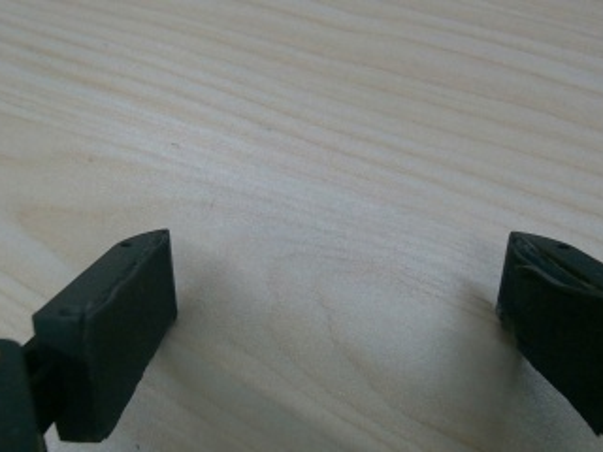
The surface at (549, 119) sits 5in from the camera.
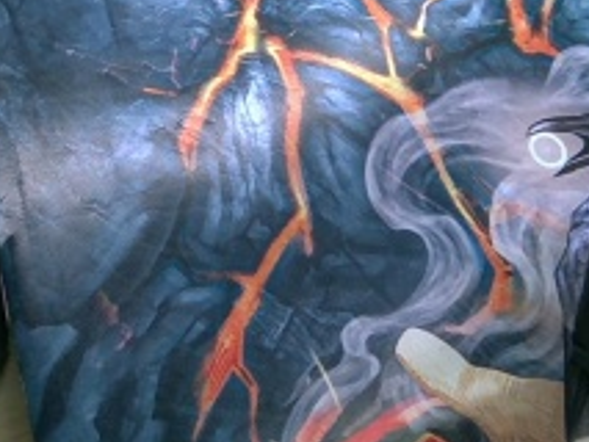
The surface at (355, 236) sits 4in from the camera.
